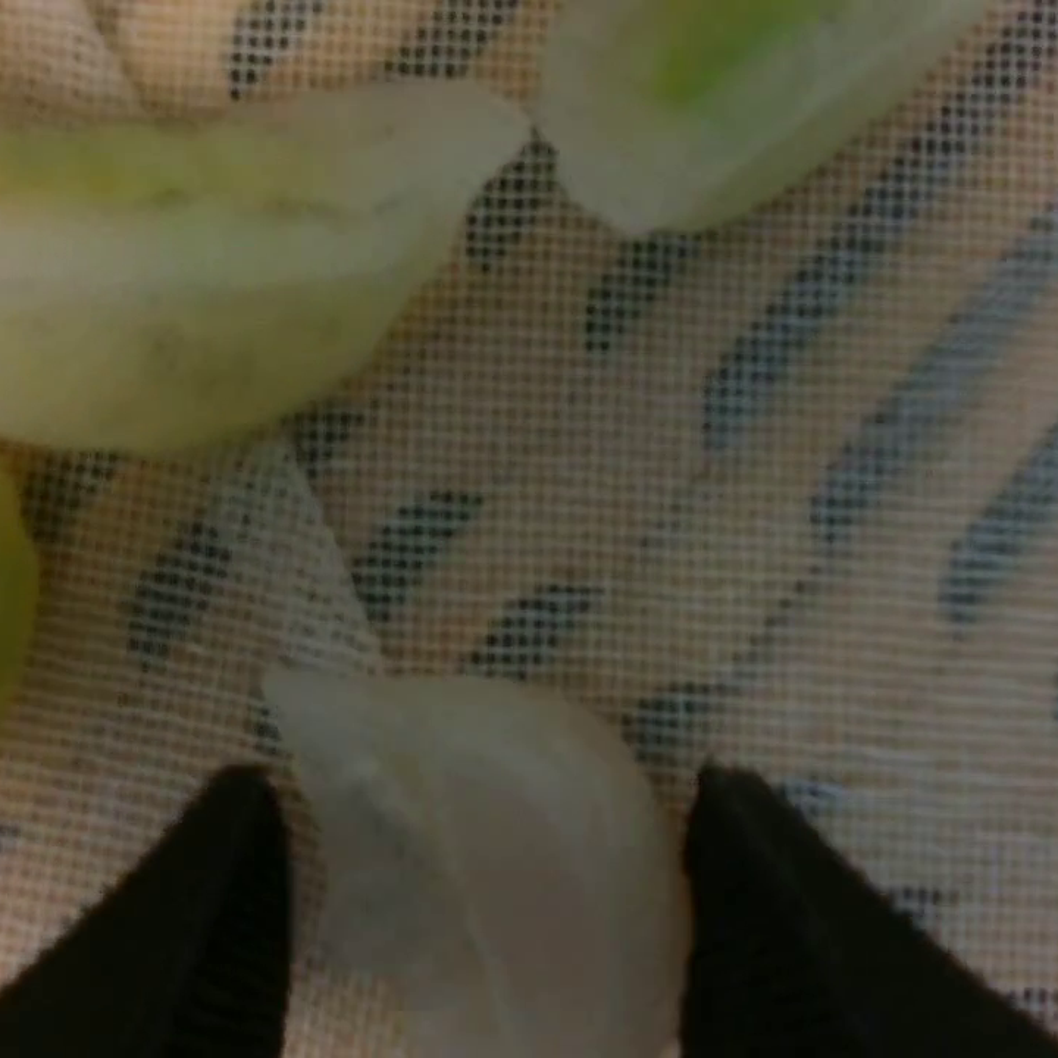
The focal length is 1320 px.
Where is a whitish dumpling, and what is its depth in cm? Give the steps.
Location: (479, 880)
Edge pixels: (324, 861), (679, 861)
Span in the image = 679 - 324 = 355 px
True span ≈ 3.0 cm
Depth = focal length · true span / span in the image = 1320 · 3.0 / 355 = 11.2 cm
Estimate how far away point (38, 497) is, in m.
0.11
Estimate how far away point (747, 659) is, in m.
0.11
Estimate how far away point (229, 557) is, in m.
0.11
